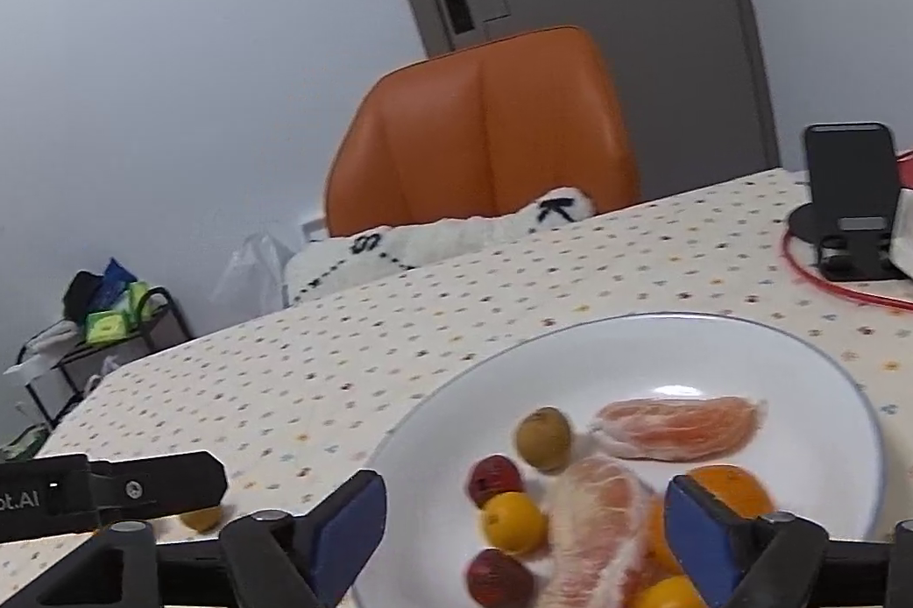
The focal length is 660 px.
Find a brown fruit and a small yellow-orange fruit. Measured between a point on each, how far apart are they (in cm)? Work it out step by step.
Brown fruit: pixel (543, 438), depth ≈ 28.2 cm
Small yellow-orange fruit: pixel (514, 521), depth ≈ 24.3 cm
Gap across the image ≈ 2.9 cm
Depth gap = 28.2 - 24.3 = 3.9 cm
Total distance = √(gap across the image² + depth gap²) = √(2.9² + 3.9²) = 4.9 cm
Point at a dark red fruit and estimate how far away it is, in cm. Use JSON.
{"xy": [498, 581], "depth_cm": 22.0}
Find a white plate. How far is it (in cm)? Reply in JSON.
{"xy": [809, 363], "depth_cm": 25.4}
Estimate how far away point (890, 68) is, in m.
1.025
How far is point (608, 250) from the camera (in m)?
0.503
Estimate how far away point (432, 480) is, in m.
0.285
